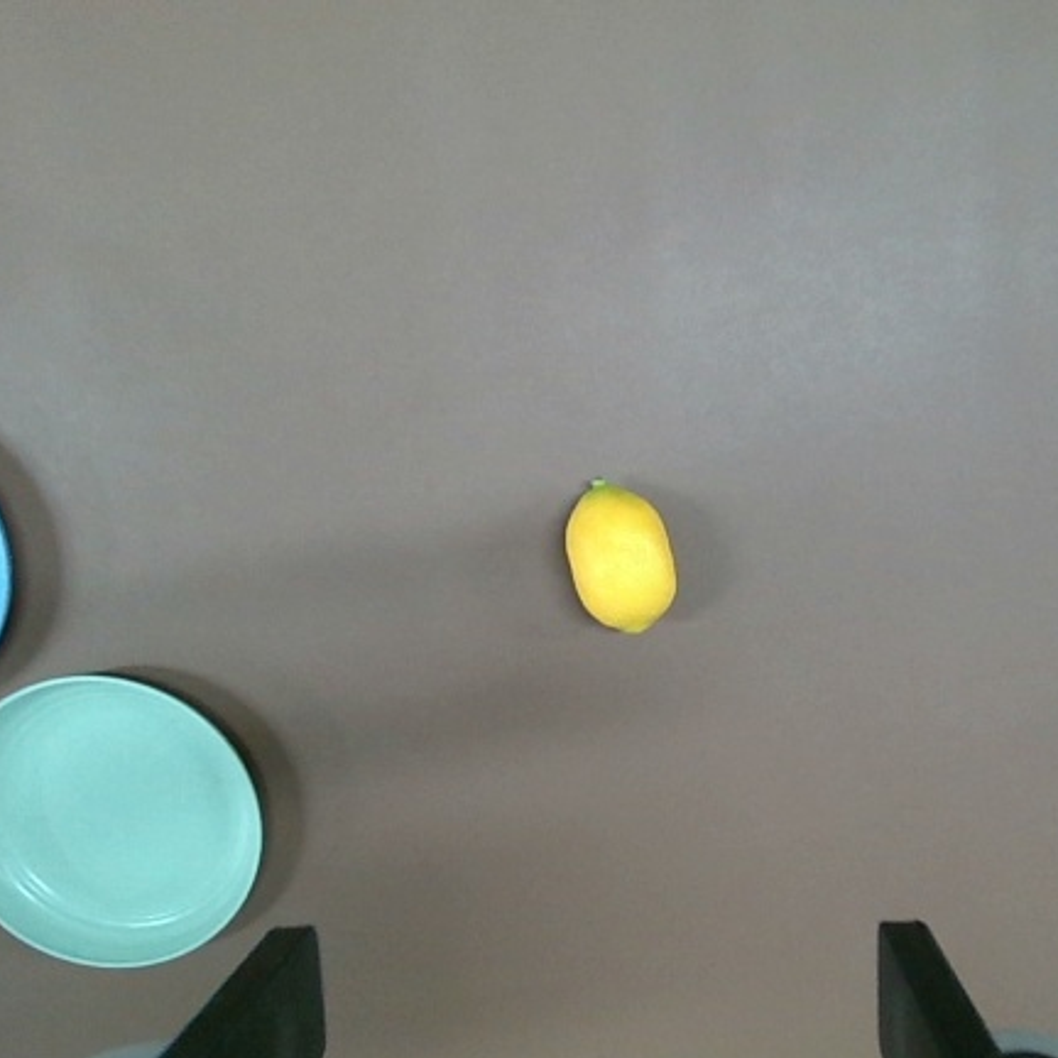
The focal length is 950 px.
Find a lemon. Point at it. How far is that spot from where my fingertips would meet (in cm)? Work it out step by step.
Where the fingertips would meet: at (602, 936), depth: about 16.4 cm
Lemon: at (618, 540), depth: about 54.3 cm
Forward = object depth - fingertip depth = 54.3 - 16.4 = 37.9 cm
Right of the fingertips: about -1.6 cm
Down from the fingertips: about -8.9 cm
Distance = sqrt(forward^2 + right^2 + down^2) = sqrt(37.9^2 + (-1.6)^2 + (-8.9)^2) = 39.0 cm
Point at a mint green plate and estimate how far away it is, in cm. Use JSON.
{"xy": [101, 809], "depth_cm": 61.2}
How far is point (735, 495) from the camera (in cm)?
59.0
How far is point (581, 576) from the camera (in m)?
0.558
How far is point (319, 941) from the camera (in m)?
0.644
